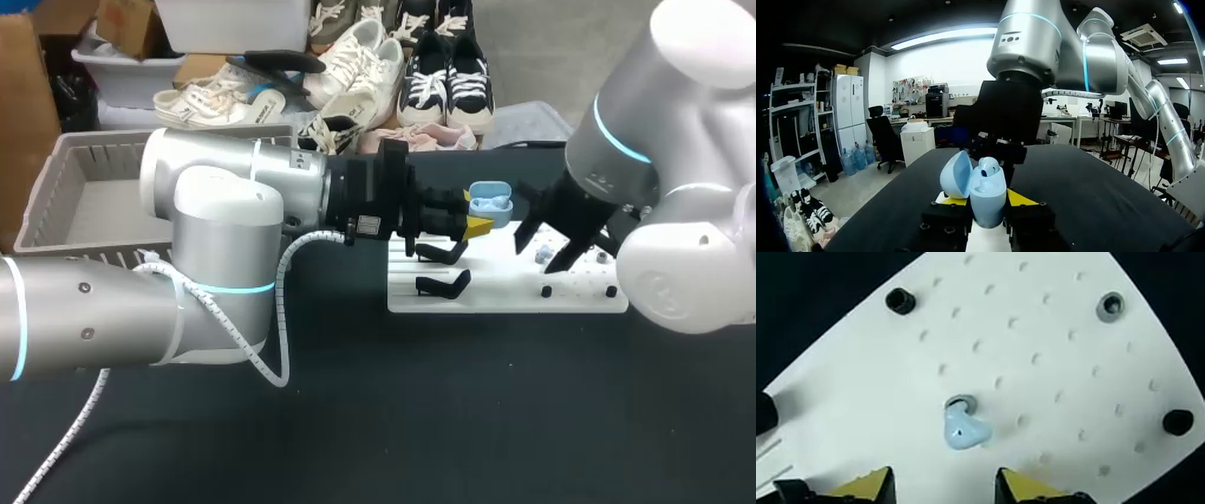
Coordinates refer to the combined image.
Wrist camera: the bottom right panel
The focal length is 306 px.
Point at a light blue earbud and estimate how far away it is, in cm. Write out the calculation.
Pixel: (966, 423)
Opposite edges: (945, 433), (975, 416)
Apparent size = sqrt((975 - 945)**2 + (433 - 416)**2) = 34 px
Actual size ~ 1.3 cm
Depth = focal length * actual size / apparent size = 306 * 1.3 / 34 = 11.7 cm
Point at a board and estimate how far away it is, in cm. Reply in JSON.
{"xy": [1056, 355], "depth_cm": 12.9}
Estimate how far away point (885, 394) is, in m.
0.155
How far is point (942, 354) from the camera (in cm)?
14.7
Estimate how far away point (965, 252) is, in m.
0.149
